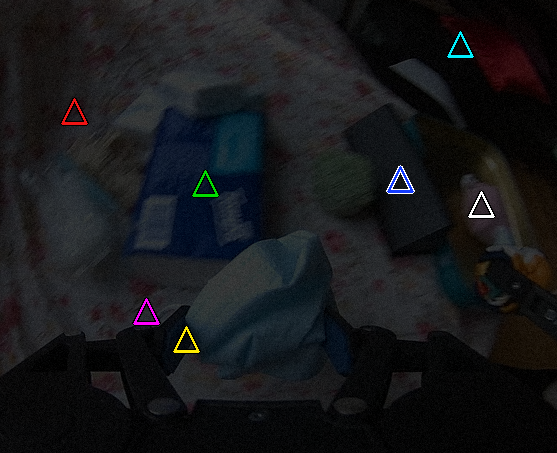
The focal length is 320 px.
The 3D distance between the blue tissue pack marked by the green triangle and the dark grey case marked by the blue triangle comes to 186mm.
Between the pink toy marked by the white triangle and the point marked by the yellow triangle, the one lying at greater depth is the pink toy marked by the white triangle.
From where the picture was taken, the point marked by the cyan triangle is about 869mm away.
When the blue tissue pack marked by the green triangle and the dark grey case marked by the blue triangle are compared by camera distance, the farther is the dark grey case.
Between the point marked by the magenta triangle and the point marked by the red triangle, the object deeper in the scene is the point marked by the red triangle.
